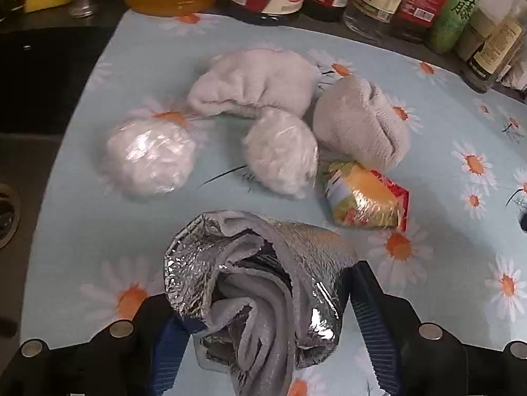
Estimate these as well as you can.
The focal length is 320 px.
Input: If only the left half of the picture were blacked out, would the yellow-red snack wrapper be mostly blacked out too?
Output: no
Input: Where, left or right, would the yellow-red snack wrapper be in a top-bottom flipped copy of the picture?
Output: right
